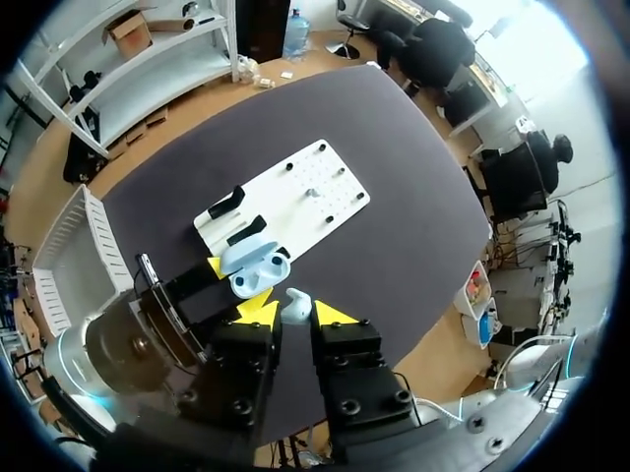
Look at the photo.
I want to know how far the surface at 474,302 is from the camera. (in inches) 41.5 inches
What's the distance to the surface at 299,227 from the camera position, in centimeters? 36.0 centimeters
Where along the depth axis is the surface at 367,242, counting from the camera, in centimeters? 38.5 centimeters
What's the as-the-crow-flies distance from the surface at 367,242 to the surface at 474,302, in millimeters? 1405 millimeters
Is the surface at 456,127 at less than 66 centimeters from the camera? no
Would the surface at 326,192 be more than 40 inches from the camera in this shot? no
